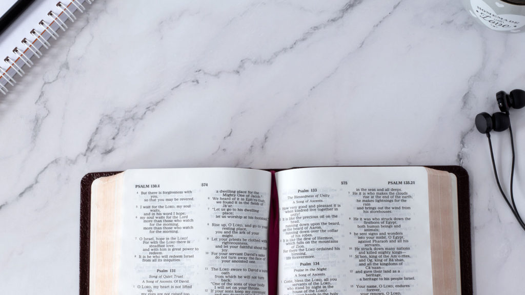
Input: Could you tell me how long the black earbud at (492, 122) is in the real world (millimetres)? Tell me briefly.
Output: around 24mm
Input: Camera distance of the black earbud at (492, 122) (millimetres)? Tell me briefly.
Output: Approximately 496mm.
